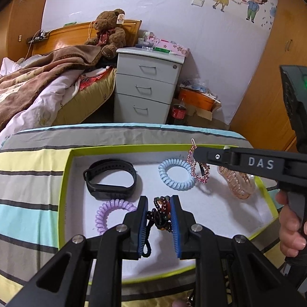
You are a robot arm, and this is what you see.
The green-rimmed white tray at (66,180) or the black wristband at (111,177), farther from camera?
The black wristband.

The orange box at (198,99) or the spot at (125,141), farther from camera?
The orange box at (198,99).

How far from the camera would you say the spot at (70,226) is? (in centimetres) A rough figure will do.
Estimated at 12 cm.

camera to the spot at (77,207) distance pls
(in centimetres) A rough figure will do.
Depth: 14 cm.

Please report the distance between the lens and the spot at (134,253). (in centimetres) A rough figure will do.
Around 6 cm.

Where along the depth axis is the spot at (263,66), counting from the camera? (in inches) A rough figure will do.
Estimated at 29 in.

